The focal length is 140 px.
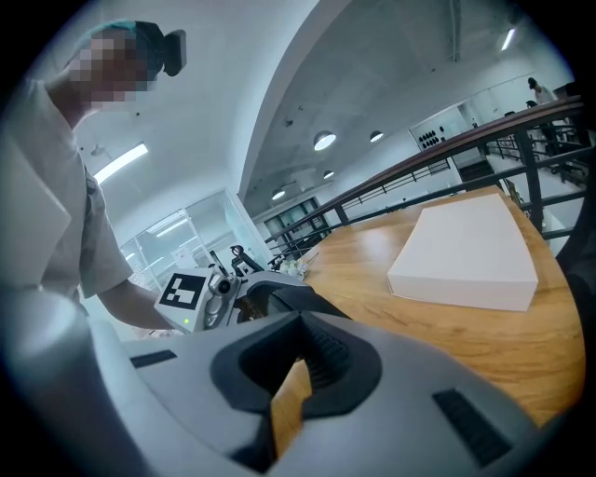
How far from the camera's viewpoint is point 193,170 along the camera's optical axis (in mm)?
2185

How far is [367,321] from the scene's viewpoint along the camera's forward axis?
233 millimetres

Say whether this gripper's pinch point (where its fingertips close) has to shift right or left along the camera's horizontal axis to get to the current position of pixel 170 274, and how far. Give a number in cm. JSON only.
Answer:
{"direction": "left", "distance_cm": 17.5}

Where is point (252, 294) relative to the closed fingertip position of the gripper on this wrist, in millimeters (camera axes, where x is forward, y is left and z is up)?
(82, 61, -21)

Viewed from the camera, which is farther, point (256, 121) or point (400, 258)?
point (256, 121)

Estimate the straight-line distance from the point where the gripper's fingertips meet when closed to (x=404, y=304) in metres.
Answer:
0.235

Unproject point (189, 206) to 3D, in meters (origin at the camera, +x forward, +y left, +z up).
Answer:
(2.239, 2.125, 0.697)

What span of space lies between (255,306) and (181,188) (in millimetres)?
3163

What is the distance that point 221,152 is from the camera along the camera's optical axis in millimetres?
2188

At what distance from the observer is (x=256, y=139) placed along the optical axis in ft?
4.742

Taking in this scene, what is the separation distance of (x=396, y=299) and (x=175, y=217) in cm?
334.4

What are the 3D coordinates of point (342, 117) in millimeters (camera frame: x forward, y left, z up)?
(3028, -1137, 3428)

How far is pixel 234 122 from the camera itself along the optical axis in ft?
4.836

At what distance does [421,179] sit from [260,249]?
17.295 feet

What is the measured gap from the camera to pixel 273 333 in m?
0.070

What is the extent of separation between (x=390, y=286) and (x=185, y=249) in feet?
9.865

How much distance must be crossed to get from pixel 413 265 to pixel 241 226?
3111 mm

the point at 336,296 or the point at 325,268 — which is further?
the point at 325,268

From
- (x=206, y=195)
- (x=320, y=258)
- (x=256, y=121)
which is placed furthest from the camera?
(x=206, y=195)

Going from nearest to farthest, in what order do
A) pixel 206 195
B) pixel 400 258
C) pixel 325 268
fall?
pixel 400 258 → pixel 325 268 → pixel 206 195

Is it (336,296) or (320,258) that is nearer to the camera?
(336,296)

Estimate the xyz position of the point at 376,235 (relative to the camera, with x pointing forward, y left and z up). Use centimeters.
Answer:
(56.1, -32.5, 3.2)

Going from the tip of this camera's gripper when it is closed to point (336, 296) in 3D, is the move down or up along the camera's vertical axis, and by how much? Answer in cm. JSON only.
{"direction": "down", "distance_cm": 9.1}

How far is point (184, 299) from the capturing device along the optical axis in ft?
0.445

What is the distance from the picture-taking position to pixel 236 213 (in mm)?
2757

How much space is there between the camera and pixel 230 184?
258.0cm

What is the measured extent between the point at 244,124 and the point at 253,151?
377 millimetres
